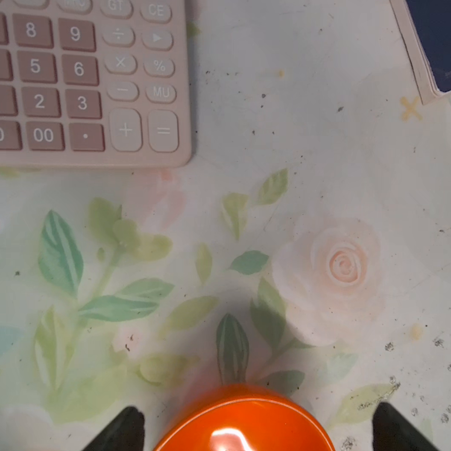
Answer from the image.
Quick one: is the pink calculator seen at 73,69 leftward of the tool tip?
yes
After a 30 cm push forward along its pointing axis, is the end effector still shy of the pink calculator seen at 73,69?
no
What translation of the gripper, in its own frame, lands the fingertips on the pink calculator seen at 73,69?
left by 10.0 cm, up by 9.6 cm, forward by 11.7 cm
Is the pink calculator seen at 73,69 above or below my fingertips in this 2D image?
above
